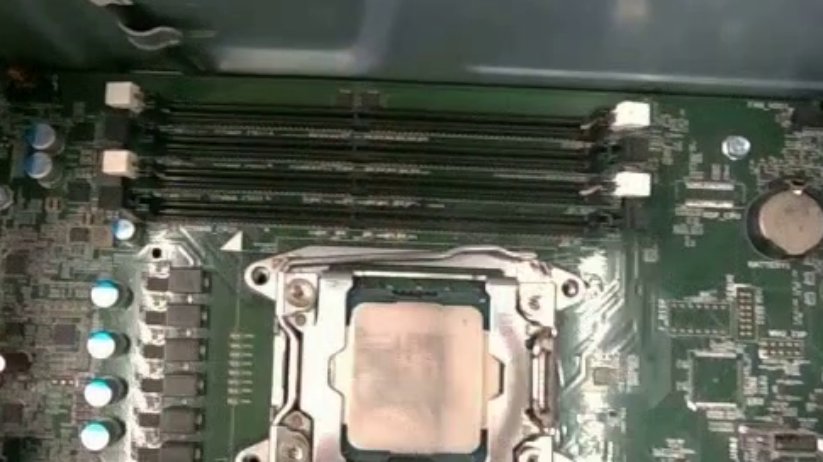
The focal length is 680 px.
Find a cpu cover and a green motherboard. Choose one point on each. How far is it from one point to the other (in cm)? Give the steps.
Cpu cover: pixel (526, 383), depth ≈ 19.6 cm
Green motherboard: pixel (744, 376), depth ≈ 20.3 cm
Gap in the image plane ≈ 6.9 cm
Depth gap = 20.3 − 19.6 = 0.7 cm
Straight-line distance = √(gap in the image plane² + depth gap²) = √(6.9² + 0.7²) = 6.9 cm
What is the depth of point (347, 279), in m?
0.20
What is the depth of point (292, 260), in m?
0.20
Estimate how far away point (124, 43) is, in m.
0.20
